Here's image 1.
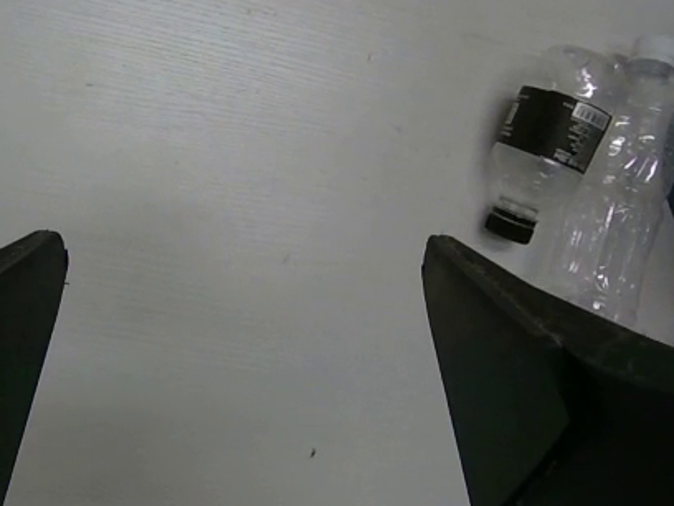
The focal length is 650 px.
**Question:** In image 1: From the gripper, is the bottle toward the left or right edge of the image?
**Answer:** right

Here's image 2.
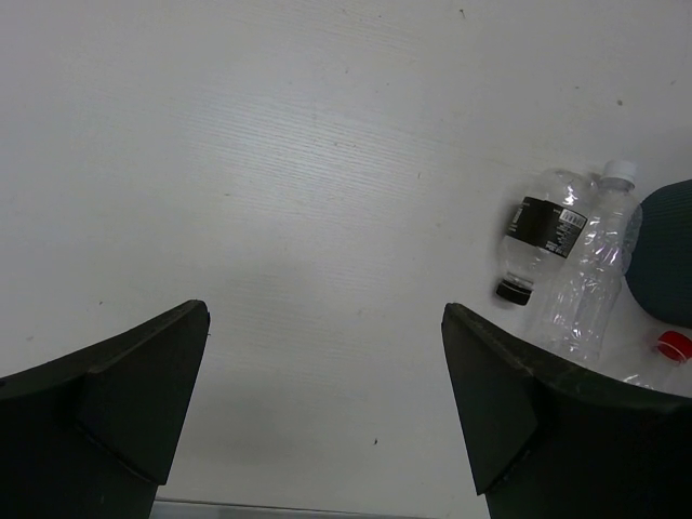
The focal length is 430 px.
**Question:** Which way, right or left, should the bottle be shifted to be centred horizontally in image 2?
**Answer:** left

